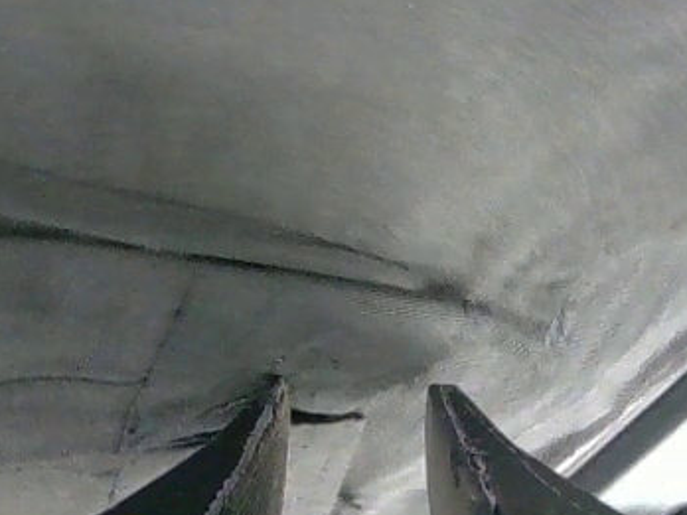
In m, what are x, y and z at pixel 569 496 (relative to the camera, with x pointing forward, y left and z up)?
(0.087, -0.026, -0.028)

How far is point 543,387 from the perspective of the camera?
0.176 metres

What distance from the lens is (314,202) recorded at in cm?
11.7

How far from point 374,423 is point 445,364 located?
22mm

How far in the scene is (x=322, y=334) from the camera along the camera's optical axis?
0.137 m

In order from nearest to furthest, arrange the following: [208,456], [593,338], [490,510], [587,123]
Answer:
[490,510], [208,456], [587,123], [593,338]

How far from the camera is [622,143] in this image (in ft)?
0.428

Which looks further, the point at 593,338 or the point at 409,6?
the point at 593,338

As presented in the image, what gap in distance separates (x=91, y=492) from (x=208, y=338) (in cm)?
4.5

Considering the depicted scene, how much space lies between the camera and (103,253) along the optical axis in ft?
0.360

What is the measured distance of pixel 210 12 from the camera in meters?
0.091

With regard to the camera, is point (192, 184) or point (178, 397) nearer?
point (192, 184)

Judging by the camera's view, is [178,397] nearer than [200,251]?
No

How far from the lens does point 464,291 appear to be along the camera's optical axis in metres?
0.142

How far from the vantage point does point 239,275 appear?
0.121 meters

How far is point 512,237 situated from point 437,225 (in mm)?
17

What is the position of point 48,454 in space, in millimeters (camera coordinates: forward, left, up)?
(136, 52, -35)

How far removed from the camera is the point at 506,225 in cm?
13.5

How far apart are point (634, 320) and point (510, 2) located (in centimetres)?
9.2

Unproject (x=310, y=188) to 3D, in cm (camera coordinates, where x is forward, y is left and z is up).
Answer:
(11.5, 0.5, 1.0)

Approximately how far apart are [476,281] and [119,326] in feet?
0.207

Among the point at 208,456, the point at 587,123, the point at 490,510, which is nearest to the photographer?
the point at 490,510

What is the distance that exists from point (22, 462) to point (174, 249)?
0.053 m
